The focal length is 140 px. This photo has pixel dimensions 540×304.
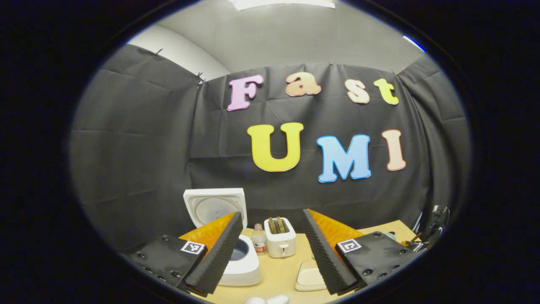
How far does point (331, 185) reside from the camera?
0.79m

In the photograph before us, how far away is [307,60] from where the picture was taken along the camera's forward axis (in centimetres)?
200.7

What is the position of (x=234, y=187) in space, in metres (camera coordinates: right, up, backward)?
(-0.262, -0.281, -0.934)

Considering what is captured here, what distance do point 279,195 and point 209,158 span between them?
0.63 metres

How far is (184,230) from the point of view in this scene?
0.78 m

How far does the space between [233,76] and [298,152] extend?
3.437 feet

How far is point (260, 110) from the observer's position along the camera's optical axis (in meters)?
0.96

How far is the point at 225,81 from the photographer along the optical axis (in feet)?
3.61

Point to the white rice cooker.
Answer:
(236, 257)

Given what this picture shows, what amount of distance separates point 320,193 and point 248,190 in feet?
1.61

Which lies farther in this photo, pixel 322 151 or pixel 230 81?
pixel 230 81

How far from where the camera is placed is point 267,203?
0.88 m

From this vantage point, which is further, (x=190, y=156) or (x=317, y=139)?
(x=190, y=156)

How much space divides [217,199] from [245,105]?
0.82 m

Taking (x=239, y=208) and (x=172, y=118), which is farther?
(x=172, y=118)

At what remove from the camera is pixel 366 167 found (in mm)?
736

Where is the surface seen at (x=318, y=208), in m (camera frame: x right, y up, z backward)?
(0.325, -0.422, -0.803)

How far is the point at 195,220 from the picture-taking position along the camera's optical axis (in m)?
0.50
